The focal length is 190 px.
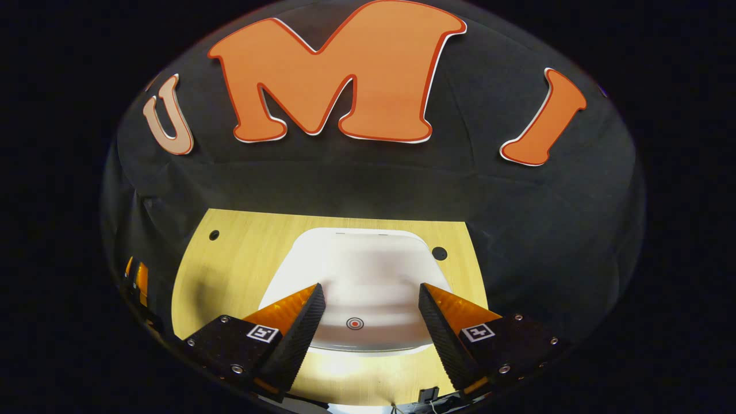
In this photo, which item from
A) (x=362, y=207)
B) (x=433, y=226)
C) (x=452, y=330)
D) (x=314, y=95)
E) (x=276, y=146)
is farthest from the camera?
(x=433, y=226)

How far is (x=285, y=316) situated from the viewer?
0.090 m

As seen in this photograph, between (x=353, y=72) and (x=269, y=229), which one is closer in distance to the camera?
(x=353, y=72)

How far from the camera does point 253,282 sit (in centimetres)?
43.5

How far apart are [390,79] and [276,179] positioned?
0.340m

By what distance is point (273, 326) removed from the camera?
2.96 inches

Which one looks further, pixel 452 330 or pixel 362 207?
pixel 362 207

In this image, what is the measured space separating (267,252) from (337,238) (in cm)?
38.8

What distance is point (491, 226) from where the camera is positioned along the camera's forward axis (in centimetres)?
59.6

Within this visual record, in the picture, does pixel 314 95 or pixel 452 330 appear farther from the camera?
pixel 314 95

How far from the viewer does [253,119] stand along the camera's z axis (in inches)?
8.69

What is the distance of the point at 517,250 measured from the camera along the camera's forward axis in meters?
0.538

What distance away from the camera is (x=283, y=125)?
242mm

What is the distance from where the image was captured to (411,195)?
0.448 m

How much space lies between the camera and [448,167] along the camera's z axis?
1.102 feet

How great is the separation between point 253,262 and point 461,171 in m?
0.635

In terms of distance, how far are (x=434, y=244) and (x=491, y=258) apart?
0.329 metres

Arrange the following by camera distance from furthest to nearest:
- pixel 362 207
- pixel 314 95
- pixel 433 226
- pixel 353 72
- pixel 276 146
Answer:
pixel 433 226 → pixel 362 207 → pixel 276 146 → pixel 314 95 → pixel 353 72

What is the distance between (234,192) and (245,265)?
262 mm

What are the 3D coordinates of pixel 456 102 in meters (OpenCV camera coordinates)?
(0.125, -0.177, 0.197)

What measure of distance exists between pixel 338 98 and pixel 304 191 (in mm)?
293

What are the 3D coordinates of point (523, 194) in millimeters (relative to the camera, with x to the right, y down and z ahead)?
(449, -58, 393)

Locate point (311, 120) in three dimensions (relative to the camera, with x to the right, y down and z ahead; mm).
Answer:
(-86, -157, 237)
